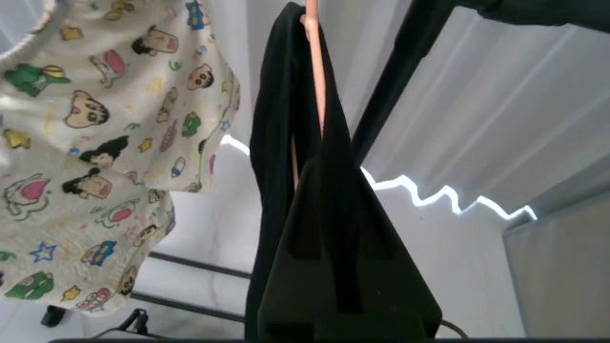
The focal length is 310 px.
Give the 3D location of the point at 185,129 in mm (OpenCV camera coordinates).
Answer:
(-195, -71, 516)

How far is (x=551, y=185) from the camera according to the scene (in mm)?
1255

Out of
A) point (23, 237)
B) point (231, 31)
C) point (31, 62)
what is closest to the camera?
point (31, 62)

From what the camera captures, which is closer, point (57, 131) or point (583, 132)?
point (57, 131)

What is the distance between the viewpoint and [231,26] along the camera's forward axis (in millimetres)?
904

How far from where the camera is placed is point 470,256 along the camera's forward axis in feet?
4.293

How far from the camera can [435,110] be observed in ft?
3.433

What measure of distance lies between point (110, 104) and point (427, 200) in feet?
4.395

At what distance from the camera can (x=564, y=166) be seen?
115.2cm

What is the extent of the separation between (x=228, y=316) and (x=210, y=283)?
0.135 m

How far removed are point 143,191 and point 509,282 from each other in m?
1.430

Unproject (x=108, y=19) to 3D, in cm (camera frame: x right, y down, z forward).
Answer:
(-19.8, -15.5, 31.3)

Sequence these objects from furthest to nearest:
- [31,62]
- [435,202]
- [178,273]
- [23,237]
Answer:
[435,202] → [178,273] → [23,237] → [31,62]

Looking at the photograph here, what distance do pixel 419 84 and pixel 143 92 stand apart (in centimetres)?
81.9

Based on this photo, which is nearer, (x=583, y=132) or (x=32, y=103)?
(x=32, y=103)

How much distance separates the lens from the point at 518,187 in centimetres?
131.0

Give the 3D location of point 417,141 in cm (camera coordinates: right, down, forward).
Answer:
(44.3, -11.6, 119.2)

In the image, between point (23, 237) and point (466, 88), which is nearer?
point (23, 237)

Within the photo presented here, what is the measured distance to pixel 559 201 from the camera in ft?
4.149

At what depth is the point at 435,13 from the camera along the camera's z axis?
19.4 centimetres

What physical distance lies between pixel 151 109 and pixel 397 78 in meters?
0.311

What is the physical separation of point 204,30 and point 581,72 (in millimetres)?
977

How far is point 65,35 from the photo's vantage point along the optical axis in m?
0.277
